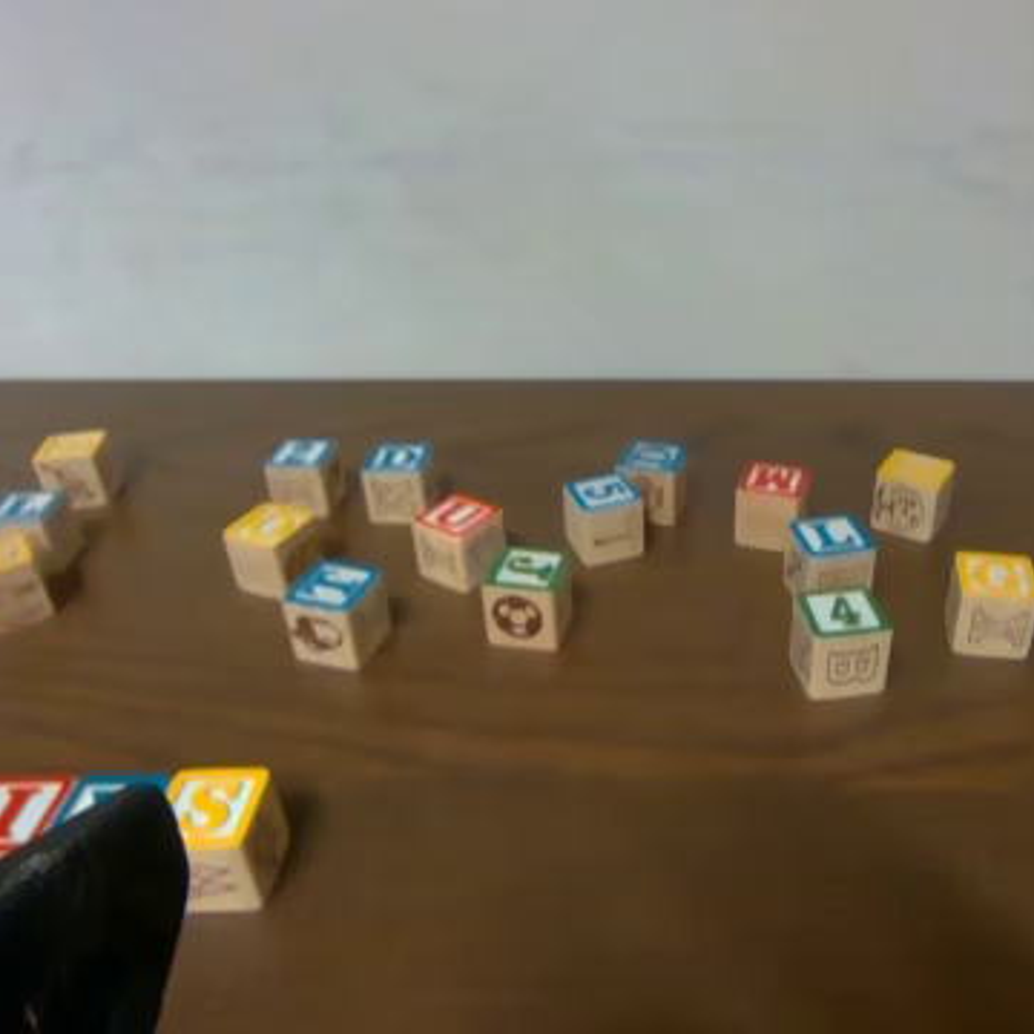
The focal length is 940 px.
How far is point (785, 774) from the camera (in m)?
0.324
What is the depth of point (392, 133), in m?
0.555
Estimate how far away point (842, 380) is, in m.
0.619
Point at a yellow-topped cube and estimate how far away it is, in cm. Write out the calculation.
Location: (911, 492)
Opposite edges: (901, 536), (921, 455)
Apparent size = √((921 - 901)² + (536 - 455)²) = 83 px
Physical size ≈ 4.0 cm
Depth = focal length × physical size / apparent size = 940 × 4.0 / 83 = 45.3 cm
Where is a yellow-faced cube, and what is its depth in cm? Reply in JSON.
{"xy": [76, 458], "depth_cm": 47.9}
